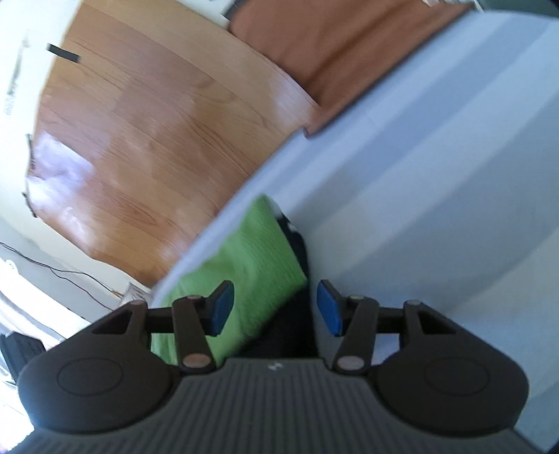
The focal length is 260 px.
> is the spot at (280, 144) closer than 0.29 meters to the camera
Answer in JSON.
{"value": false}
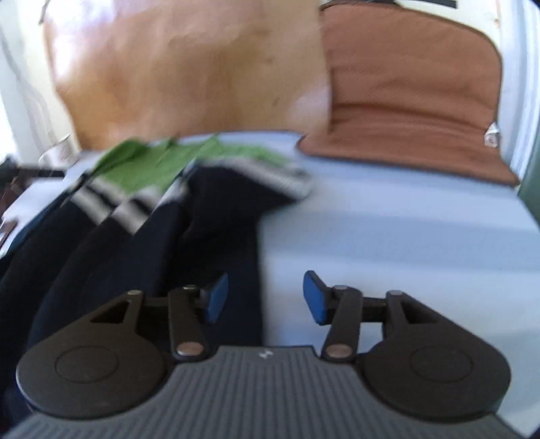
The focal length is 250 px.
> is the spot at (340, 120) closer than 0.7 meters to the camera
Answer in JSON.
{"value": true}
